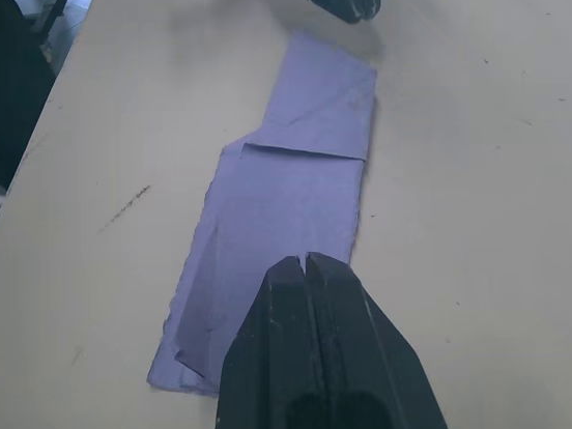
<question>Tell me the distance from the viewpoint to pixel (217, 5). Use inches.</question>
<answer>roughly 7.6 in</answer>
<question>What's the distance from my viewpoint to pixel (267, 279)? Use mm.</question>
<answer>roughly 82 mm</answer>
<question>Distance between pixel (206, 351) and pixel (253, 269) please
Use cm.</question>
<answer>roughly 2.5 cm</answer>
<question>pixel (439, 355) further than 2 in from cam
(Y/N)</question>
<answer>Y</answer>
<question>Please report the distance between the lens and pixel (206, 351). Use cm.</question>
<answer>roughly 9.9 cm</answer>
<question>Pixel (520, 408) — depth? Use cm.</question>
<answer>roughly 9.3 cm</answer>
